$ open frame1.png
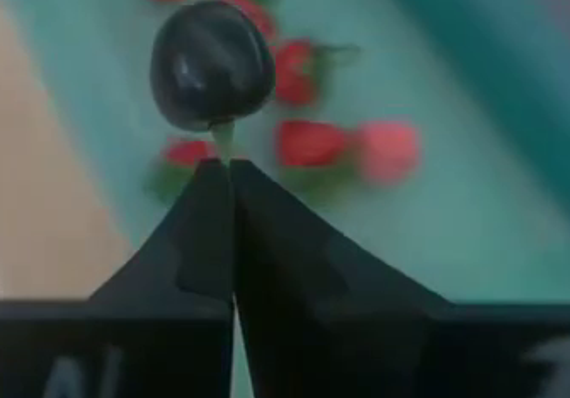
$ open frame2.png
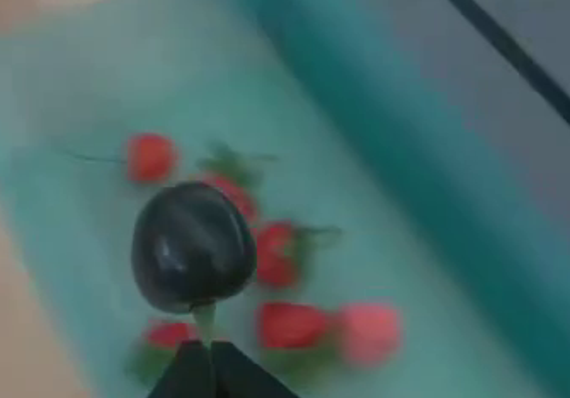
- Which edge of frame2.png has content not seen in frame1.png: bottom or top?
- top
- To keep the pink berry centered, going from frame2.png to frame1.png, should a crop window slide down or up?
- up
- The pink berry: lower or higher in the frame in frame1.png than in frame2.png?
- higher
